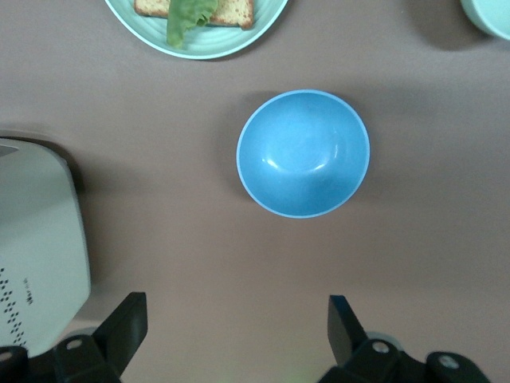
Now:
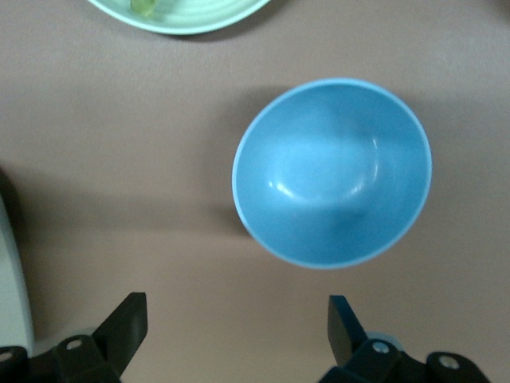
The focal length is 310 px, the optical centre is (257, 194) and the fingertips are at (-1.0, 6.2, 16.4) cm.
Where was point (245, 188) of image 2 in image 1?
[246, 164]
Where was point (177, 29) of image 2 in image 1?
[197, 55]
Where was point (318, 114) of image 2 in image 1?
[296, 111]
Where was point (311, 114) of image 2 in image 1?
[291, 111]
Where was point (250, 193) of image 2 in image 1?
[249, 167]
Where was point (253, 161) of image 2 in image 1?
[251, 144]
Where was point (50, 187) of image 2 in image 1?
[104, 165]
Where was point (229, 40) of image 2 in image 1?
[233, 60]
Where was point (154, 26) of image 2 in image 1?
[181, 54]
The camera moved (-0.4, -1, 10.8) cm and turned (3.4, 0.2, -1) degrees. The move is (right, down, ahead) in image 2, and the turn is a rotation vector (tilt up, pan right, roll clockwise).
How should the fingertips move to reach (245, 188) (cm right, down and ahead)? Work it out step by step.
Match in image 1: (246, 164)
Lens distortion: small
Without the rotation = (246, 164) rotated by (-3.4, -0.2, 1) degrees = (245, 182)
Parallax in y = 182 - 188 = -6 px, too small to triangulate
Depth by eye ≈ 22.8 cm
Right of the camera = (x - centre x) × depth / focal length = (245 - 257) × 22.8 / 310 = -0.9 cm
Down from the camera = (y - centre y) × depth / focal length = (188 - 194) × 22.8 / 310 = -0.4 cm
From the fingertips = (right, down, depth) - fingertips = (-0.9, -0.4, 22.8) - (-1.0, 6.2, 16.4) = (0.1, -6.6, 6.4) cm
Between the fingers? no
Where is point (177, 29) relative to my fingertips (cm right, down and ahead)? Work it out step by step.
Match in image 1: (197, 55)
Lens distortion: small
Without the rotation = (197, 55) rotated by (-3.4, -0.2, 1) degrees = (200, 75)
Parallax in y = 75 - 29 = 46 px
Pixels from centre = 75 - 194 = -119 px
Depth = (focal length × move down - pixels from centre × move ahead) / parallax = (310 × (-1) - (-119) × 10.8) / 46 = (-310 - (-1285.2)) / 46 = 975.2 / 46 = 21.2 cm
Right of the camera ≈ -5.6 cm
Down from the camera ≈ -11.4 cm
From the fingertips = (right, down, depth) - fingertips = (-5.6, -11.4, 21.2) - (-1.0, 6.2, 16.4) = (-4.6, -17.6, 4.8) cm
Between the fingers? no
